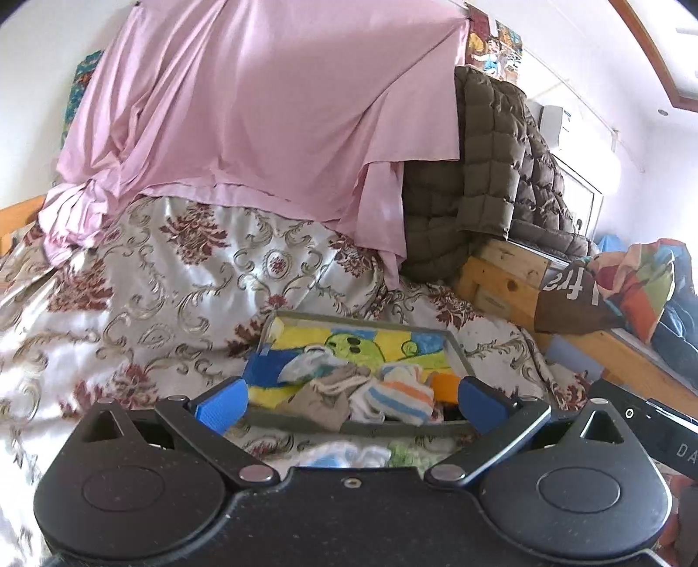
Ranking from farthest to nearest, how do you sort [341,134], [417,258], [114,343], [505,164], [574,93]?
[574,93], [341,134], [417,258], [505,164], [114,343]

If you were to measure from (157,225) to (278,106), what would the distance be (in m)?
0.563

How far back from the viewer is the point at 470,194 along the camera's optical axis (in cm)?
72.4

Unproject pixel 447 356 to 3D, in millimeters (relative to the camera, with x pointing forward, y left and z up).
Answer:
(601, -181, -108)

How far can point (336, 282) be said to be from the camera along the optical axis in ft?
2.273

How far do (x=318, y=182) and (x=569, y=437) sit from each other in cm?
103.5

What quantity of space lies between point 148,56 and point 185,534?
1.216m

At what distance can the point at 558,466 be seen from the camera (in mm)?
55

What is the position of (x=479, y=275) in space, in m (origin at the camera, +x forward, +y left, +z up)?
(0.766, -0.314, 0.062)

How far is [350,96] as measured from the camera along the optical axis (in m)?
0.936

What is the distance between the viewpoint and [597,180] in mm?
1479

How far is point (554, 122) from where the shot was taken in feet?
3.971

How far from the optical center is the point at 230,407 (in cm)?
11.4

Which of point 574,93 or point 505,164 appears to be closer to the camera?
point 505,164

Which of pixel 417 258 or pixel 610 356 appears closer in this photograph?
pixel 610 356

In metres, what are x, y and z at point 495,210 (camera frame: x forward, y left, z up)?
(0.671, -0.323, 0.204)

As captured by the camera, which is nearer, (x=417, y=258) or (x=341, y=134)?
(x=417, y=258)

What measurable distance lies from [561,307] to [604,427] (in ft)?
1.845

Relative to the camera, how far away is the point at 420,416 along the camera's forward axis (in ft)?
1.283

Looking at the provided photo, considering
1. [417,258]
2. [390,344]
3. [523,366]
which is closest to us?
[523,366]

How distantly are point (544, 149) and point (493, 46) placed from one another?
713 mm

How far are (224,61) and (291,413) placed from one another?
100.1cm

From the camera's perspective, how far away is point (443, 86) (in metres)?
0.739
